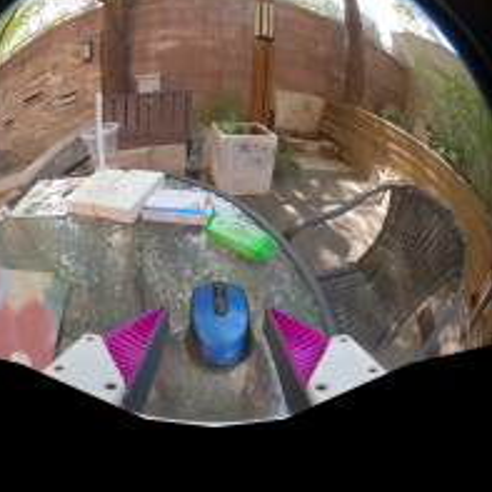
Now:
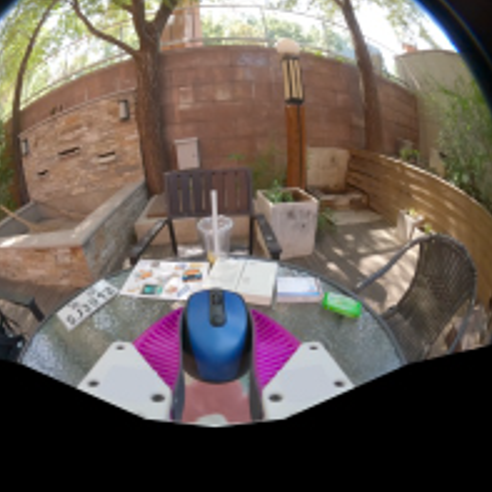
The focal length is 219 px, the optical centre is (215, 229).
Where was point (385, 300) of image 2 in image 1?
[348, 255]
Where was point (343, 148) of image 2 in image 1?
[318, 96]
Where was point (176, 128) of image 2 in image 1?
[139, 65]
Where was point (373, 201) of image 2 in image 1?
[346, 152]
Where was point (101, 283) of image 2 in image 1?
[2, 208]
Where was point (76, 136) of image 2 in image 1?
[40, 81]
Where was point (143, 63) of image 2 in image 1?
[112, 7]
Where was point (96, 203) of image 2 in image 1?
[53, 143]
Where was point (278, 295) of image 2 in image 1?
[144, 211]
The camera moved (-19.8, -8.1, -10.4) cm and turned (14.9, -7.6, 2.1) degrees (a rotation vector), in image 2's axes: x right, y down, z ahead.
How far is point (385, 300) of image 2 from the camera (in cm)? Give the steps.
In image 1: (348, 255)
Lens distortion: too large to triangulate
Estimated depth ~ 117.8 cm
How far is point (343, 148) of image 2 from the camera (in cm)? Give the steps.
In image 1: (318, 96)
Lens distortion: too large to triangulate
Estimated depth ~ 303.1 cm
